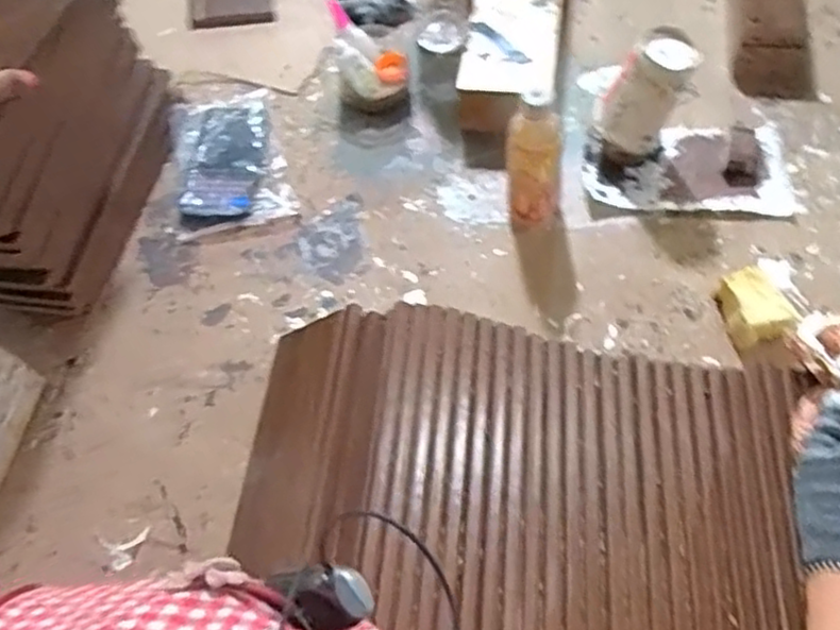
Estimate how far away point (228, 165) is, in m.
0.835
